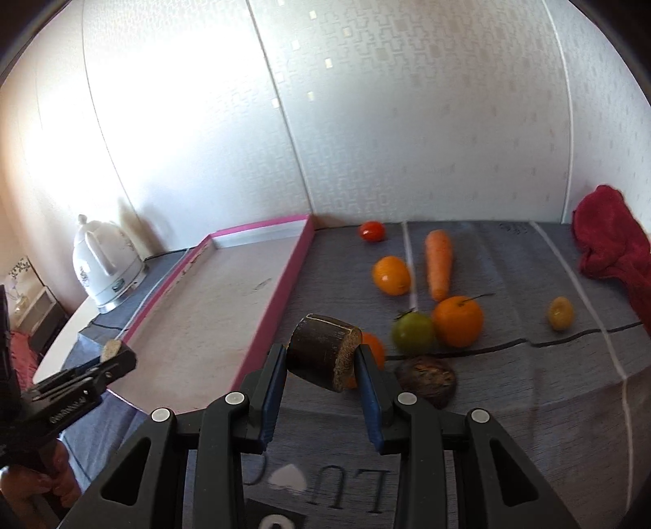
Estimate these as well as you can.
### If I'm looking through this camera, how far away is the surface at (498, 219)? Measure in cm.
27.3

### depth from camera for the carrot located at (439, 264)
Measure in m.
0.210

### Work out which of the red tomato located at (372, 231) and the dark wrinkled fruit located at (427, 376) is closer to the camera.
dark wrinkled fruit

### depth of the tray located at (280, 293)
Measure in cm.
23.5

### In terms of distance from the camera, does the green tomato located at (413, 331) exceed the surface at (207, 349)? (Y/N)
N.

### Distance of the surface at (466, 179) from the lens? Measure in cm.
25.5

